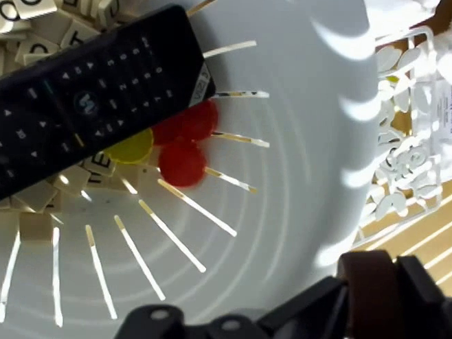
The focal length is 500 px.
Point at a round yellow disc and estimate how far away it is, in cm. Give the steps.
Position in the image: (132, 148)
Opposite edges: (114, 161), (152, 142)
Apparent size = √((152 - 114)² + (161 - 142)²) = 42 px
Real size ≈ 2.5 cm
Distance from the camera = focal length × real size / apparent size = 500 × 2.5 / 42 = 29.8 cm
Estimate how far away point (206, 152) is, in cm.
31.0
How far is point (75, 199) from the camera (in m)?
0.300
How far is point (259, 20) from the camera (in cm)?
24.7
